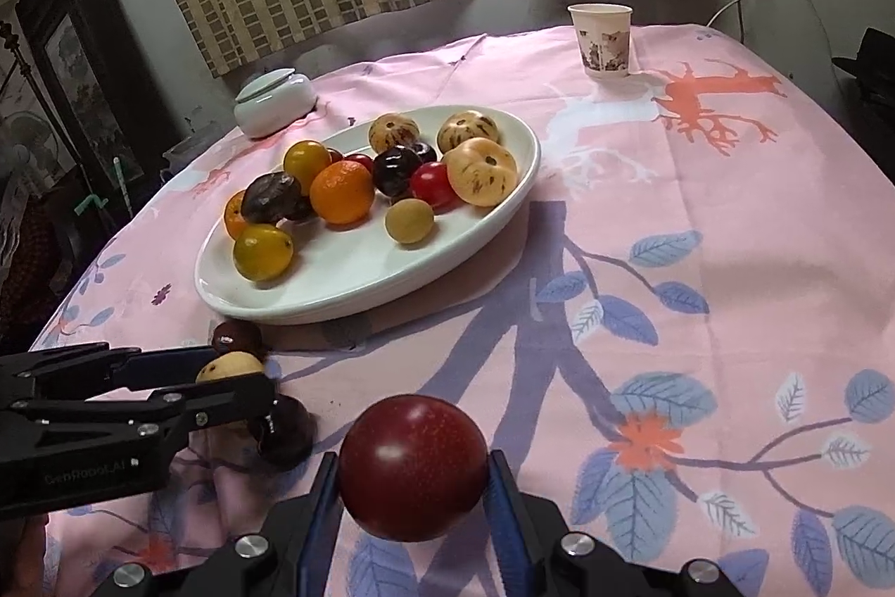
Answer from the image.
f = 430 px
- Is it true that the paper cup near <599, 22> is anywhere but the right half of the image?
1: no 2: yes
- 1
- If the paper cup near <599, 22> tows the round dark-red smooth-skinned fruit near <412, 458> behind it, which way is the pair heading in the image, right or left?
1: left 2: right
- 2
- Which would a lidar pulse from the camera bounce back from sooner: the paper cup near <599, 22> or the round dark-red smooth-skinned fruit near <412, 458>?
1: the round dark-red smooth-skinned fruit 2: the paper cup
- 1
